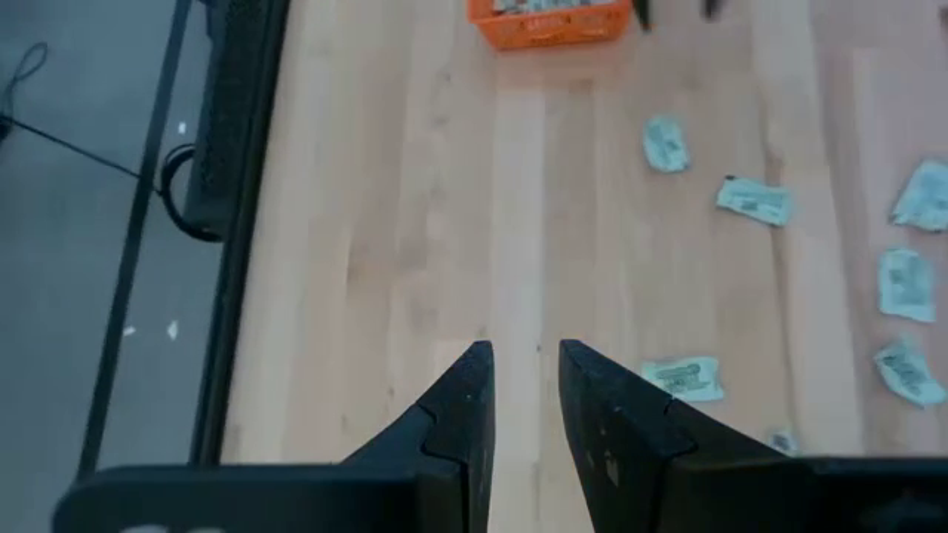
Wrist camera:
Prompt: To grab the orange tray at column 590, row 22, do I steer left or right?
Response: Right for the orange tray at column 590, row 22.

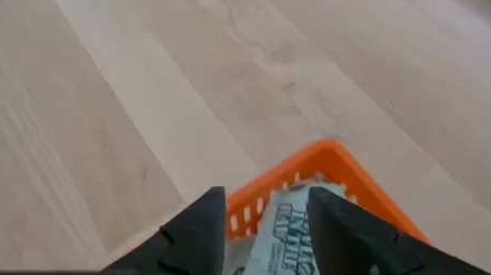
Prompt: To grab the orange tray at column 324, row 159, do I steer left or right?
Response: Right for the orange tray at column 324, row 159.

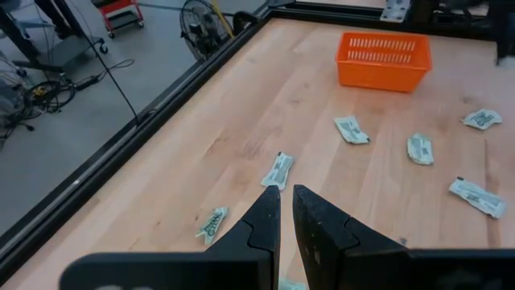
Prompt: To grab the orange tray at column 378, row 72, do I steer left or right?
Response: Right for the orange tray at column 378, row 72.

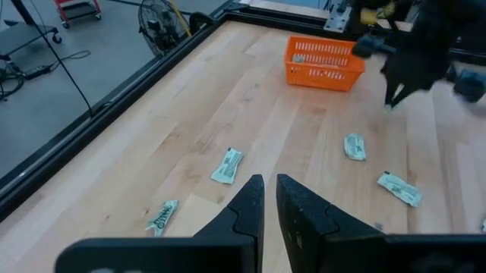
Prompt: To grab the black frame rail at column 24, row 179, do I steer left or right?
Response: Left for the black frame rail at column 24, row 179.

